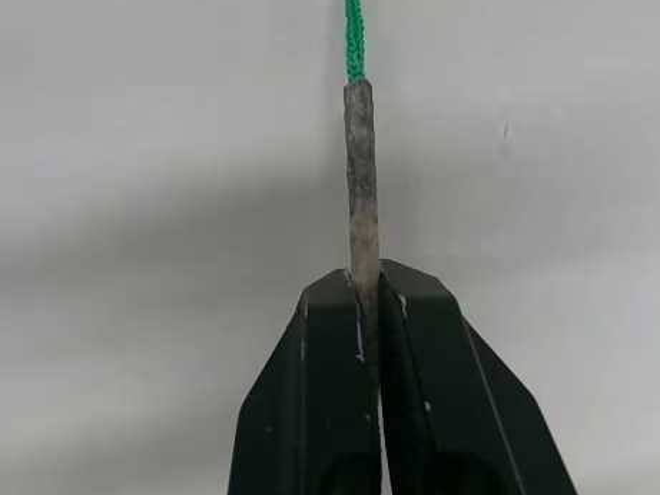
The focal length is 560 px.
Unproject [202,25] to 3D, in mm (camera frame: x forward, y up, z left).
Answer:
(103, 42, 24)

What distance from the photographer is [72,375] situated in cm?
9.8

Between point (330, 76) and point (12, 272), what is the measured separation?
68mm

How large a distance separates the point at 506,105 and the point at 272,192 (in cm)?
5.2

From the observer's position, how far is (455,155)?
0.112 m

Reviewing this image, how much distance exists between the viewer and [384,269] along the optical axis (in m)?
0.095

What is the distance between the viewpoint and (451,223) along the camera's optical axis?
0.364ft

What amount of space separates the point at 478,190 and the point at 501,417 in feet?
0.192

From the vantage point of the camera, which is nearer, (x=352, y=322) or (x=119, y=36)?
(x=352, y=322)

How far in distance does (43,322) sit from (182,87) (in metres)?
0.049

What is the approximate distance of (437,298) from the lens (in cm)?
7.8

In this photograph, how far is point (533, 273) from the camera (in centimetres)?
11.6

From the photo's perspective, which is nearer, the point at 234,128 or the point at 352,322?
the point at 352,322

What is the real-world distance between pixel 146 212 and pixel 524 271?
0.246ft

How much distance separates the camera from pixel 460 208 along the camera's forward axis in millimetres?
112

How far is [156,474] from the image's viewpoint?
9.7 centimetres

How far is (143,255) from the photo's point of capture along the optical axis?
101 mm

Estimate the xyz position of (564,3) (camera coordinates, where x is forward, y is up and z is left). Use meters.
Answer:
(0.120, 0.052, -0.050)

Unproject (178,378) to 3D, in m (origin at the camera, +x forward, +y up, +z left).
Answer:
(0.100, -0.023, 0.027)
